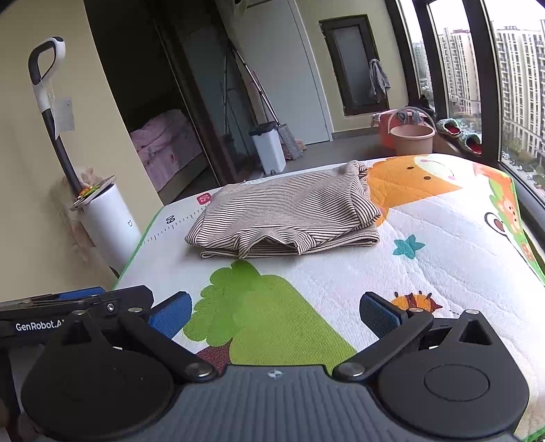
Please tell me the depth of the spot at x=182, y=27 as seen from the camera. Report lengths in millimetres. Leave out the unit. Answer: 1291
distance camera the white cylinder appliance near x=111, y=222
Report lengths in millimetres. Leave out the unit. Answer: 525
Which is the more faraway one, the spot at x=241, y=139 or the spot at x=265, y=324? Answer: spot at x=241, y=139
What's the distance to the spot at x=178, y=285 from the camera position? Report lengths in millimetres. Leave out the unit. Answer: 389
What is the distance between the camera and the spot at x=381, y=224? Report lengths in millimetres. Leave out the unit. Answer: 362
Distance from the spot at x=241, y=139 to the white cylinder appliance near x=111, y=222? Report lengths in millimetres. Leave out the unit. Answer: 2028
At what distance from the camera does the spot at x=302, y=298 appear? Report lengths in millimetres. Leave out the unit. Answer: 304
